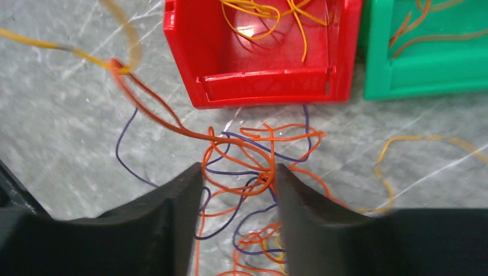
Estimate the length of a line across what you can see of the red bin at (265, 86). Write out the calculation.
Actual size: about 12.0 cm
Opposite edges: (172, 54), (355, 54)
Apparent size = 355 - 172 = 183 px
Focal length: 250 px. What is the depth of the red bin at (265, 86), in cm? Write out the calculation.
Depth = focal length * actual size / apparent size = 250 * 12.0 / 183 = 16.4 cm
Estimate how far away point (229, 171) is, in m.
0.22
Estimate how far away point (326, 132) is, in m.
0.20
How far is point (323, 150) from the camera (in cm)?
20.4
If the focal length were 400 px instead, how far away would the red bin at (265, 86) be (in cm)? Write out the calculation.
Depth = focal length * actual size / apparent size = 400 * 12.0 / 183 = 26.2 cm
